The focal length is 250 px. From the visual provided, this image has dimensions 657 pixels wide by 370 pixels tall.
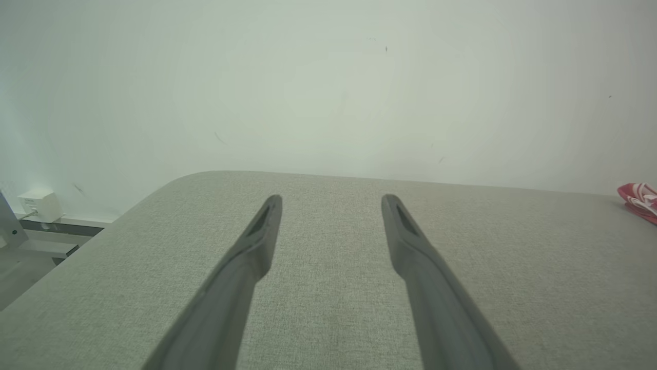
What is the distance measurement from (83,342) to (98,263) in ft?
0.370

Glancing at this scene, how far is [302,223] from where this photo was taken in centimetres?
33.4

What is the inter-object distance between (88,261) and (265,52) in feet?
1.669

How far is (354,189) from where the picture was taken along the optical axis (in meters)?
0.435

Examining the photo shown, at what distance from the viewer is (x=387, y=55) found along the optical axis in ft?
1.807

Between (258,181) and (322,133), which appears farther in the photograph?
(322,133)

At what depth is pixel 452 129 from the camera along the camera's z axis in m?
0.615

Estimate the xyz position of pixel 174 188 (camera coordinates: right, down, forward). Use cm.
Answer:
(-28.2, -1.2, 44.3)

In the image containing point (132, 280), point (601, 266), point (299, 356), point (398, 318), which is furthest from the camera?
point (601, 266)

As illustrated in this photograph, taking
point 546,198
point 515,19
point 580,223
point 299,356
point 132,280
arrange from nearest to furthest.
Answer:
point 299,356 → point 132,280 → point 580,223 → point 546,198 → point 515,19

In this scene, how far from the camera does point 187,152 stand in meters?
0.661

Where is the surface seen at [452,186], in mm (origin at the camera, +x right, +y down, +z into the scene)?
(239, -17, 479)

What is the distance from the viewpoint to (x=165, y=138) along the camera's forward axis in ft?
2.119

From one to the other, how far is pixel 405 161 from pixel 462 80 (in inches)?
8.89

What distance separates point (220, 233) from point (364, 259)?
18.4 centimetres

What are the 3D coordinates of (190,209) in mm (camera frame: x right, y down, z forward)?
(-209, 21, 369)

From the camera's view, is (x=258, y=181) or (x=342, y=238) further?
(x=258, y=181)

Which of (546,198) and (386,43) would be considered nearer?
(546,198)

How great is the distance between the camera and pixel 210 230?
32.1 centimetres

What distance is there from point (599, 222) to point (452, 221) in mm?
267

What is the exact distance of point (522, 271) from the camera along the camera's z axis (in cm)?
27.2

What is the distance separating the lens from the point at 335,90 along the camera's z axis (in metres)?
0.586

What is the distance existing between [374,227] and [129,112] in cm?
69.6
